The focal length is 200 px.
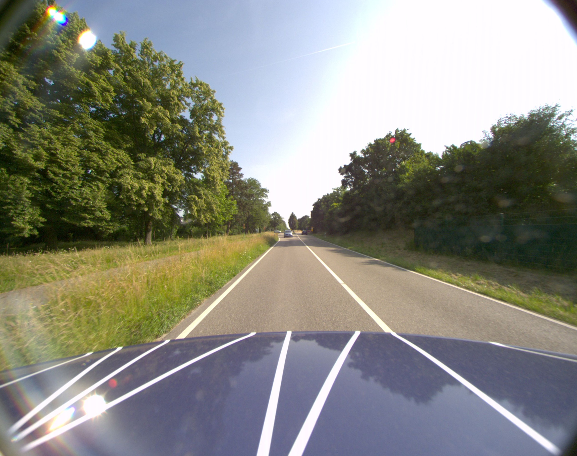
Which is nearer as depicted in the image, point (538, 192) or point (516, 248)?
point (516, 248)

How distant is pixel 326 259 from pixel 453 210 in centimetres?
1001

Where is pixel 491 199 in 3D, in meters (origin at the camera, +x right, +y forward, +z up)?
(11.99, 12.02, 1.83)

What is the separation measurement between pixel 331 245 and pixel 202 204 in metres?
13.4

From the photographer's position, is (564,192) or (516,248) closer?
(516,248)

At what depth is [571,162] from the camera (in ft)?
34.8

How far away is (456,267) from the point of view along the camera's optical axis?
26.5 feet

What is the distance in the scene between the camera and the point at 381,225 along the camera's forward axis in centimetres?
2152

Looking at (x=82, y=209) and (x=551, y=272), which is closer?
(x=551, y=272)

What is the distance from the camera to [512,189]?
38.9 ft

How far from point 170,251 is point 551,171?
79.3 feet

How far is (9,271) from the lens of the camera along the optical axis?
6.94 m

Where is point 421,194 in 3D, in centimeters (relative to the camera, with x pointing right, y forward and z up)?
(1138, 1754, 311)

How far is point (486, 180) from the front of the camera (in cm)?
1226

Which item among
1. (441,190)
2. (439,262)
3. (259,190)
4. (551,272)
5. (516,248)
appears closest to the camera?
(551,272)

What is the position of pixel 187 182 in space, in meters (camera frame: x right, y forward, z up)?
(-11.05, 21.96, 5.22)

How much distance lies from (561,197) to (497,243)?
8.92 metres

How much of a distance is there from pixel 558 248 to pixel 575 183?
8.63 metres

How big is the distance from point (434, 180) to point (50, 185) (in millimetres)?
25595

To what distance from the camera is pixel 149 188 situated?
1532 cm

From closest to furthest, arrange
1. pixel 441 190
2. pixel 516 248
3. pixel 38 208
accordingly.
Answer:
pixel 516 248 → pixel 38 208 → pixel 441 190

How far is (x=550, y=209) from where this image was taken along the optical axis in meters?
11.8

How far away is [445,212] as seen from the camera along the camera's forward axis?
14.0 m
